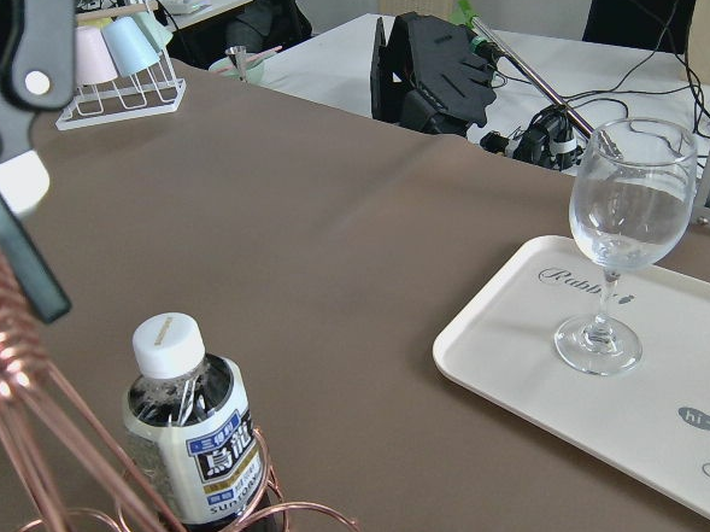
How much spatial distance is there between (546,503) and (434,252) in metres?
0.29

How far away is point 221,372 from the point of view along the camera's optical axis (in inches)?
11.12

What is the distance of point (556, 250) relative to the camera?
58.9cm

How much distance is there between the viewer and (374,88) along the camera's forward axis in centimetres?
92.2

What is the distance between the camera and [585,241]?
1.301ft

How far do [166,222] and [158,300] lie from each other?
158 millimetres

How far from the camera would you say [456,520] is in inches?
15.25

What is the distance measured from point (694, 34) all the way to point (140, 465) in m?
1.17

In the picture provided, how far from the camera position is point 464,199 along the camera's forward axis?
0.69 m

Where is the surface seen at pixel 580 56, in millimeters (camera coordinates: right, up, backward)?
(503, 468, -1254)

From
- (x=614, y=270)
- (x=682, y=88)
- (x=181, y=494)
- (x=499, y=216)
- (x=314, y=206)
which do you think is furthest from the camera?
(x=682, y=88)

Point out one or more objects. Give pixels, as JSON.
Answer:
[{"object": "clear stemmed glass", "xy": [628, 215]}]

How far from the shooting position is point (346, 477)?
0.42 metres

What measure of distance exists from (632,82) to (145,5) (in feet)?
3.08

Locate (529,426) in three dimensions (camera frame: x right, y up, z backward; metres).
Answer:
(0.137, -0.126, -0.437)

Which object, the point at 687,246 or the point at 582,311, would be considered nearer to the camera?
the point at 582,311

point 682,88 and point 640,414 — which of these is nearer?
point 640,414

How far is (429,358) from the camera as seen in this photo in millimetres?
503
